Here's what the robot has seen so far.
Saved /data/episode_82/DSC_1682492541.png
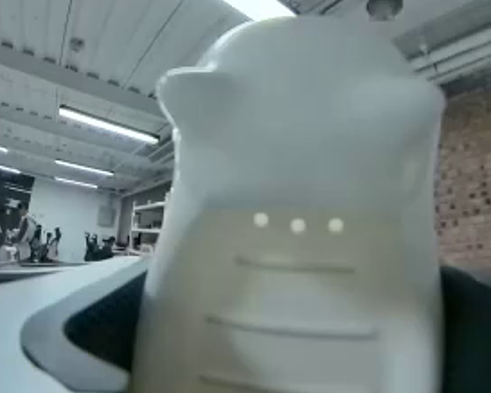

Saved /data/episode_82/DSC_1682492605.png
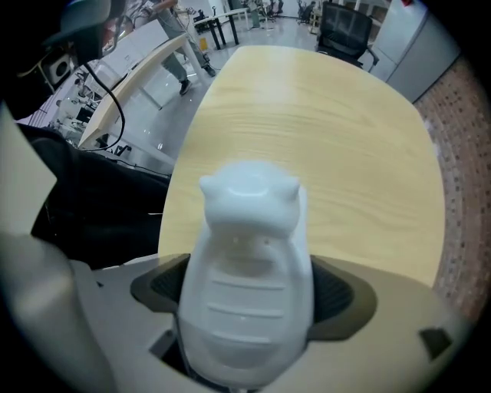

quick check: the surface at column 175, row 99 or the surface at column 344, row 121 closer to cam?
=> surface at column 344, row 121
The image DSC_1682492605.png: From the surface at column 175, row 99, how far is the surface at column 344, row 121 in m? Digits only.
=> 1.91
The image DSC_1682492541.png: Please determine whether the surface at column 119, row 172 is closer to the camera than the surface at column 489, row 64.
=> No
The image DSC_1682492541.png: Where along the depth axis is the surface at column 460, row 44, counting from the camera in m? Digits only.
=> 1.19
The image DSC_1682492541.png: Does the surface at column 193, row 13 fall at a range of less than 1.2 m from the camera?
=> No
